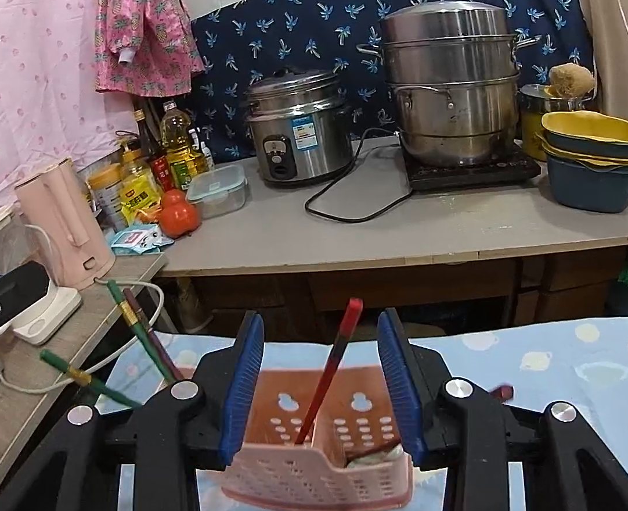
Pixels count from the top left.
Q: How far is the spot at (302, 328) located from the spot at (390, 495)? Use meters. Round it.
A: Roughly 0.59 meters in a straight line.
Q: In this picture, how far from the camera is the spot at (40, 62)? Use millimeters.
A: Its depth is about 660 millimeters.
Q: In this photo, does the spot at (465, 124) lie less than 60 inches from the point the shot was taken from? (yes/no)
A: yes
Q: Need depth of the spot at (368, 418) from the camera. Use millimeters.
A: 269 millimeters, roughly.
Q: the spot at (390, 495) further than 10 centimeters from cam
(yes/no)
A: yes
